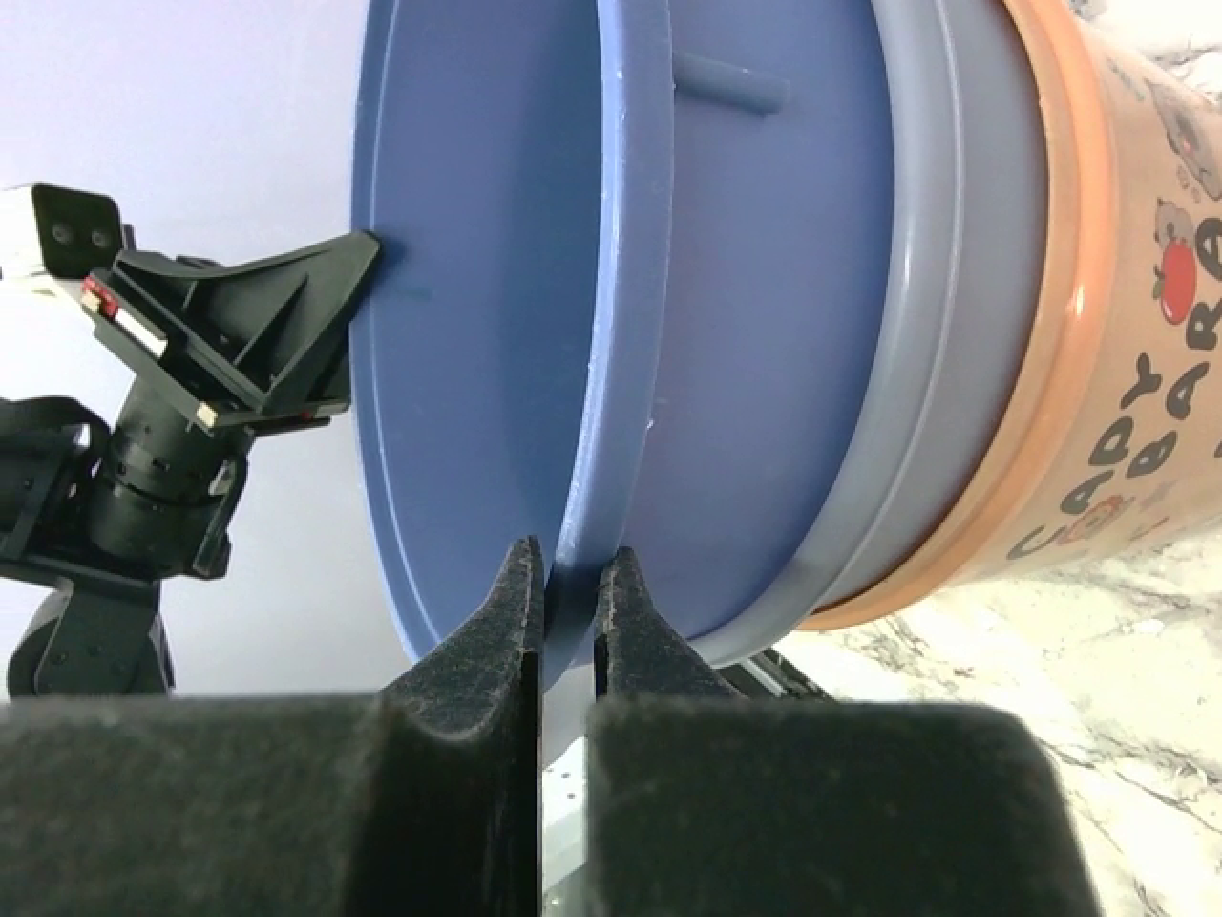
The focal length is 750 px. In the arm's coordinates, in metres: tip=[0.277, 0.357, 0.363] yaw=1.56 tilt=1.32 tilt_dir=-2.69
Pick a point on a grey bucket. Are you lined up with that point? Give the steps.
Grey bucket: pixel (936, 344)
Going straight down, the gripper lands at: (736, 564)
Offset right in the image ≈ 0.038 m
Offset up in the image ≈ 0.043 m
Image right, in the arm's axes = (cos(yaw), sin(yaw)) = (cos(1.56), sin(1.56)) = (0.011, 1.000)
Image up, in the arm's axes = (-sin(yaw), cos(yaw)) = (-1.000, 0.011)
Move = offset right * image right + offset up * image up = 0.038 * (0.011, 1.000) + 0.043 * (-1.000, 0.011) = (-0.043, 0.038) m
Goal = tip + move = (0.277, 0.357) + (-0.043, 0.038) = (0.234, 0.395) m
Distance to move = sqrt((-0.043)^2 + 0.038^2) = 0.057 m
Lined up (within 0.02 m)? 0.057 >= 0.02, so no
